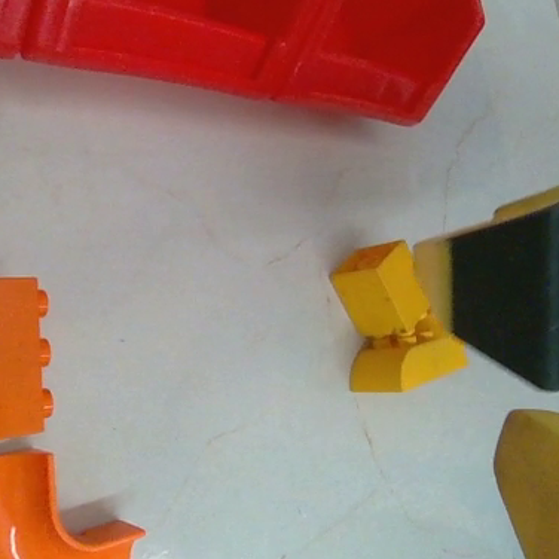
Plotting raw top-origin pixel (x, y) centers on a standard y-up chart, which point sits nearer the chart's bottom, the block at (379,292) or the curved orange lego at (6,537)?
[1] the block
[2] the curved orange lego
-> 1
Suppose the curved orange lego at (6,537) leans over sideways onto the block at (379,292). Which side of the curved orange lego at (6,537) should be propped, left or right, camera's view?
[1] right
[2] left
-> 1
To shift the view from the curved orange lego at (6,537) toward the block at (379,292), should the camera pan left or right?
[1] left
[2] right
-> 2
